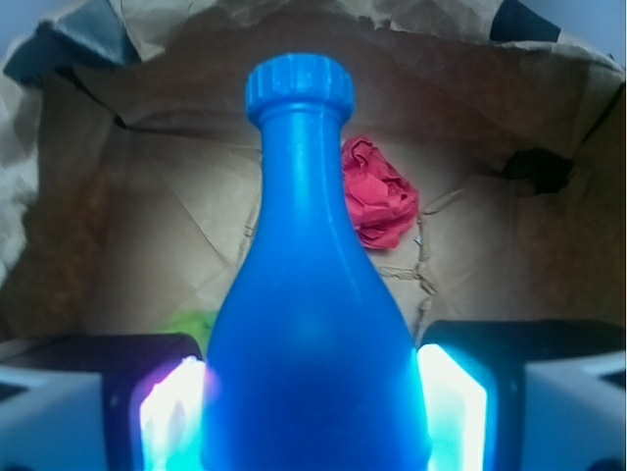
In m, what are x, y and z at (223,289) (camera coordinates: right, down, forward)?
(-0.043, 0.029, 0.189)

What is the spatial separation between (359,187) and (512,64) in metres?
0.08

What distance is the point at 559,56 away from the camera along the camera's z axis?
0.286 ft

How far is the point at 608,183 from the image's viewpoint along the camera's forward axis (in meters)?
0.11

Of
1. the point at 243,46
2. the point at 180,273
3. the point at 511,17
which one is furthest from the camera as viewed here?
the point at 180,273

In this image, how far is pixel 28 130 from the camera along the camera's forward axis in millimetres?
90

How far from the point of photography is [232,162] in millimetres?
196

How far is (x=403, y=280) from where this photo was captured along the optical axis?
192 millimetres

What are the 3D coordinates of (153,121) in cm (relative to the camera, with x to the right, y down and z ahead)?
(-8.7, -7.2, 19.1)

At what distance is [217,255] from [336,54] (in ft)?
0.41

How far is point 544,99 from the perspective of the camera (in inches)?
4.39

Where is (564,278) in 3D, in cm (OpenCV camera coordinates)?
(14.1, 2.0, 16.1)

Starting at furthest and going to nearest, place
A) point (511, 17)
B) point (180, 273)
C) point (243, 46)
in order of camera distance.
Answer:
point (180, 273) → point (243, 46) → point (511, 17)

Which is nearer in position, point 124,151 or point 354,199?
point 354,199

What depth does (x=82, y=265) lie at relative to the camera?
0.18m

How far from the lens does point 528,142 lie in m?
0.15

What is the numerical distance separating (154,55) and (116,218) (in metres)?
0.12

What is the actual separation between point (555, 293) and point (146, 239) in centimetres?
23.4

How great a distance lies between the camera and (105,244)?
0.19m

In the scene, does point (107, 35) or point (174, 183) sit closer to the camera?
point (107, 35)

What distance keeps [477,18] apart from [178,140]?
0.543ft

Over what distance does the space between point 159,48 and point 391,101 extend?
0.413 ft

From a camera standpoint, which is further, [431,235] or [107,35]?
[431,235]
